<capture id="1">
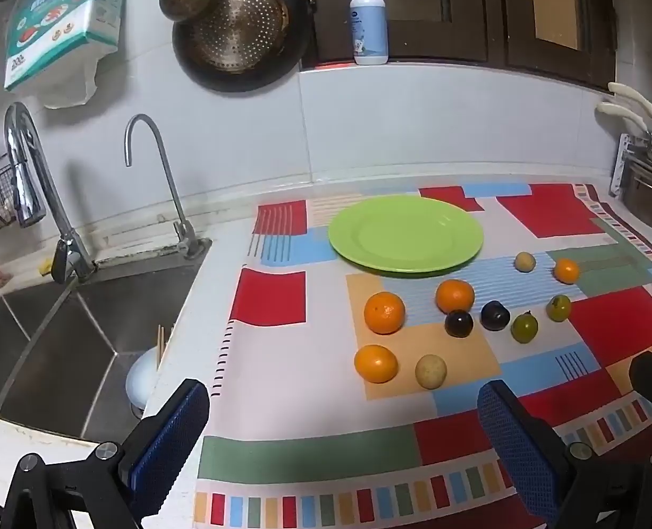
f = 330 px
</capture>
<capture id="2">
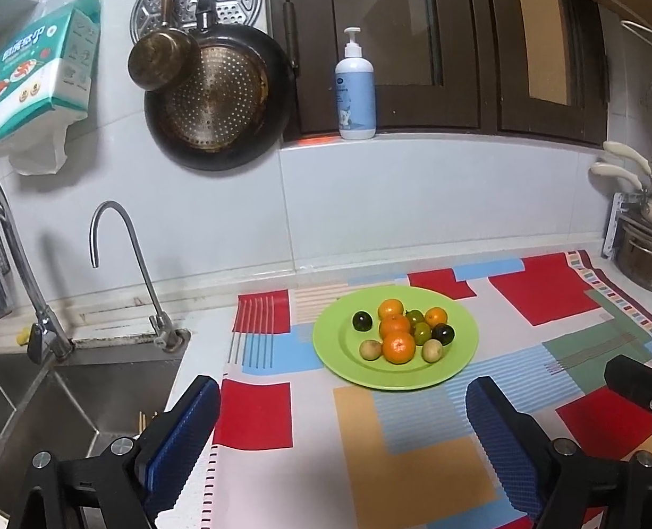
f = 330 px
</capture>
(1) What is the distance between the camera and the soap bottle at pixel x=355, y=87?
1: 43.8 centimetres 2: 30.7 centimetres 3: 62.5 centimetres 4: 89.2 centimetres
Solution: 1
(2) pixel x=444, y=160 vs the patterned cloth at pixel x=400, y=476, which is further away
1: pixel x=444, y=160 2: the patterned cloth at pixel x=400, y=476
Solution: 1
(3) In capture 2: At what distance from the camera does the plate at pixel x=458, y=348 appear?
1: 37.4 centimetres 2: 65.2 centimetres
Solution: 1
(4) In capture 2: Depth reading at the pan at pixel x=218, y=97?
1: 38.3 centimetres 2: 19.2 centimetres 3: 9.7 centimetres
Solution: 1
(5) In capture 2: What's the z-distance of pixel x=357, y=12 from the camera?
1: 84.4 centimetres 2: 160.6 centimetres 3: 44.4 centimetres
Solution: 3
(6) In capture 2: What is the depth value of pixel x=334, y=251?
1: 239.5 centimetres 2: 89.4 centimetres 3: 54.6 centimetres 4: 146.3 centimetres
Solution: 3
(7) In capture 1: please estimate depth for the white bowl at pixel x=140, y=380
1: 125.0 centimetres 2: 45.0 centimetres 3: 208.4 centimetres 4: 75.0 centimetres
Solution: 2
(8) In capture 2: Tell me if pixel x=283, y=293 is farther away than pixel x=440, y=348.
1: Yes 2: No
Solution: 1
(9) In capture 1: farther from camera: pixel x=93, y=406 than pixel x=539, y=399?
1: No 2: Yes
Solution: 2
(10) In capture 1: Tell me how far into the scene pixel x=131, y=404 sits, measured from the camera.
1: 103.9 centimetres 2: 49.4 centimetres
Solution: 2
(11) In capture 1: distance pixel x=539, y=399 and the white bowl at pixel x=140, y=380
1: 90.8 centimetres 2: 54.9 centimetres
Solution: 2
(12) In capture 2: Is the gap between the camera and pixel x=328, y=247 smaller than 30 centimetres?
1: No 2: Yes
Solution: 1
